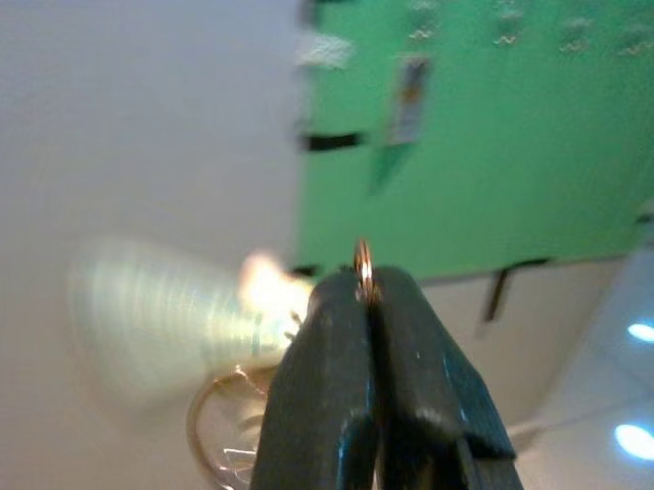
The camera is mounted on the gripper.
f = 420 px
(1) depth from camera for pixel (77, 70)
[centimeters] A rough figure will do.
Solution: roughly 31 centimeters
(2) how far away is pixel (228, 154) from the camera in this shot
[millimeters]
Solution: roughly 384 millimeters
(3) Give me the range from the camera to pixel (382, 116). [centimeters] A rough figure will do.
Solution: roughly 41 centimeters
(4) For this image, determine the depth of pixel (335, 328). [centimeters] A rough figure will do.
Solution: roughly 7 centimeters
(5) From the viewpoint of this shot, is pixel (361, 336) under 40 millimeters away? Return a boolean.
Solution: false
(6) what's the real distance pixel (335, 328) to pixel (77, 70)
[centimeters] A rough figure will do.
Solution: roughly 34 centimeters
